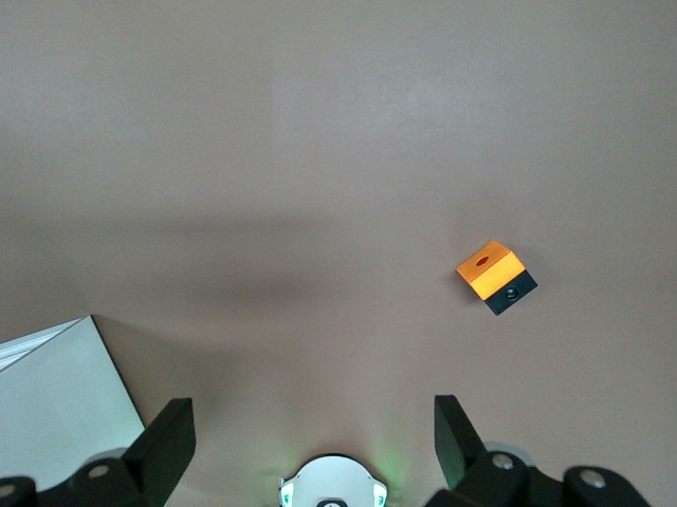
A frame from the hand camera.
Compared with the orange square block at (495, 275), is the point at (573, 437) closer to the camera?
No.
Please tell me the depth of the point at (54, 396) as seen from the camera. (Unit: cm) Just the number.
52.4
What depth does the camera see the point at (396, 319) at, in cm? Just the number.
64.8
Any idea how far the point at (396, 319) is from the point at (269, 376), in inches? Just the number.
9.0
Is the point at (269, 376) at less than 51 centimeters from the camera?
No.
